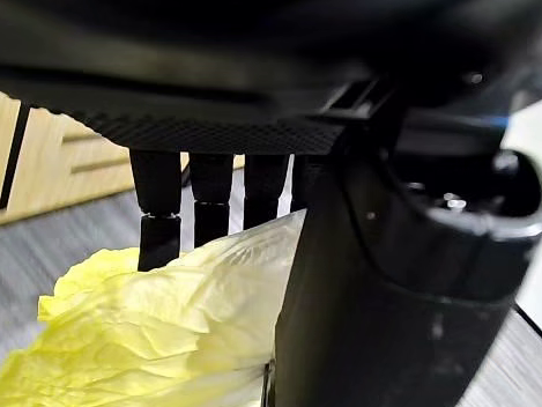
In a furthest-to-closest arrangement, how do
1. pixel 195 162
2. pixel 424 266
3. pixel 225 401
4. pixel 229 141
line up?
pixel 195 162
pixel 225 401
pixel 229 141
pixel 424 266

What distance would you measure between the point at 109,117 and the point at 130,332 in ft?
0.242

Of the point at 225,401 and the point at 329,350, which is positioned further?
the point at 225,401

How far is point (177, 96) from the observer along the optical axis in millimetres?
58

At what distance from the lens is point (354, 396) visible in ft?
0.199

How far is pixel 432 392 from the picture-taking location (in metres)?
0.059

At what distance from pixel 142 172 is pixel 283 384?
0.090m

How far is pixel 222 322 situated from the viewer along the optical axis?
111 mm

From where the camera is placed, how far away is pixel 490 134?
0.183 feet

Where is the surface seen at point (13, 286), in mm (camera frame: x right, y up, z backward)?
(-506, -161, -649)

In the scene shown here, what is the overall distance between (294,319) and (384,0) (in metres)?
0.053

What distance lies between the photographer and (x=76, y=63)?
0.169ft

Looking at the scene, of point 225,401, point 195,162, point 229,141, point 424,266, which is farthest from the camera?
point 195,162

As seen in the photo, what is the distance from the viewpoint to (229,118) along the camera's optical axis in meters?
0.064

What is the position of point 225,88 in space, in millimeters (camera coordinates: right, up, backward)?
(-7, 17, -55)

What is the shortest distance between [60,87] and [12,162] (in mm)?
636

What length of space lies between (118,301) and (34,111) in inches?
20.62

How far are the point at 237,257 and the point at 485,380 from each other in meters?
1.919

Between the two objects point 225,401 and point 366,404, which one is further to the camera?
point 225,401

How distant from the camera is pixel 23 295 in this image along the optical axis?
65.1cm

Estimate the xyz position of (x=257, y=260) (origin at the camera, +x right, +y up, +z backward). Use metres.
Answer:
(-0.005, -0.019, -0.116)

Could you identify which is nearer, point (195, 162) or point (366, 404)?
point (366, 404)

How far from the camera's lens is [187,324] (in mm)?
112
